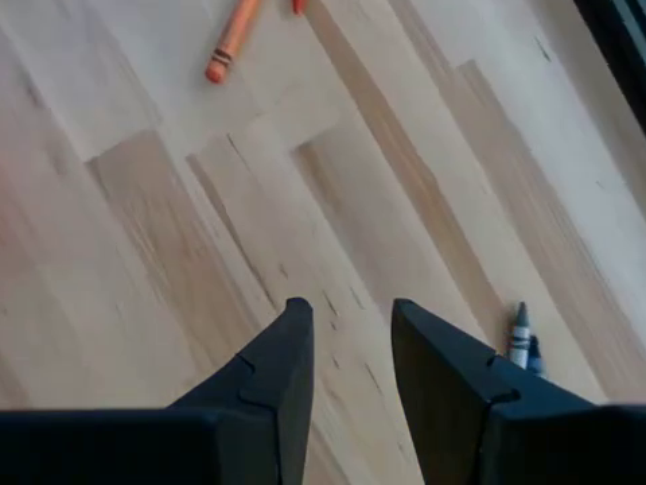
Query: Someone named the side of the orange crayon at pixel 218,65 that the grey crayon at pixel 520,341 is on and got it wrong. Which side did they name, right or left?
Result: left
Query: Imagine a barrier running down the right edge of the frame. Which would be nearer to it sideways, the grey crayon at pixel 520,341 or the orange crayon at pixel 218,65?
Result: the grey crayon
